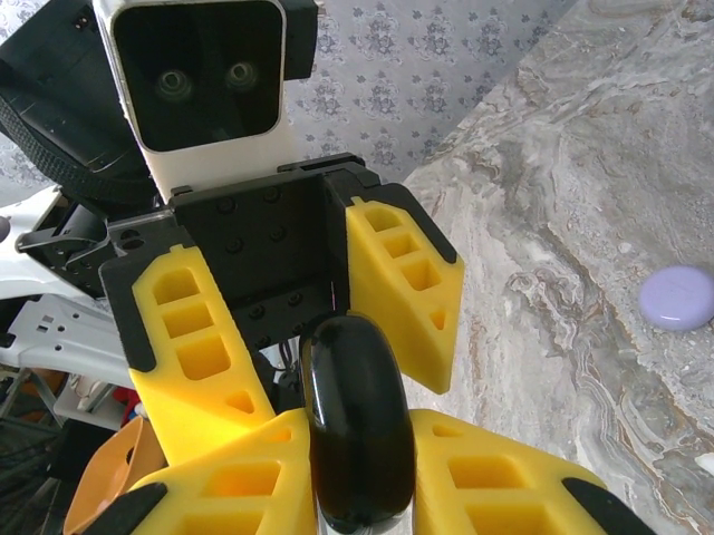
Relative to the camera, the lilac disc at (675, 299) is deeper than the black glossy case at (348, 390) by 22.9 cm.
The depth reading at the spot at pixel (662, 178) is 38.2 cm.
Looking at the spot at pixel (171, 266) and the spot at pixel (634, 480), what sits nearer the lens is the spot at pixel (171, 266).
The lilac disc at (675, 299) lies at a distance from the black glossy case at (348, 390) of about 32.5 cm.
